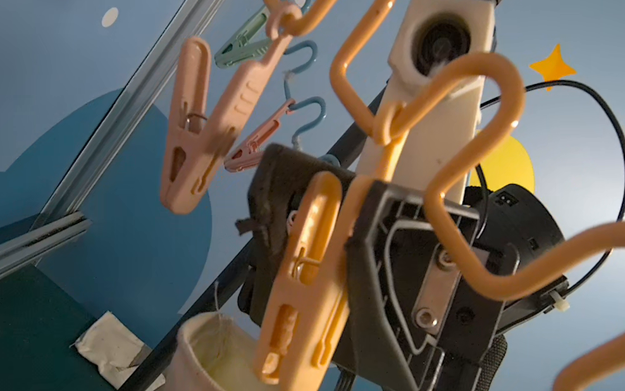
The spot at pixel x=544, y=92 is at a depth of 670 mm.
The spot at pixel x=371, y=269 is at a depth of 100 mm.
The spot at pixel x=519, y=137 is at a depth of 680 mm.
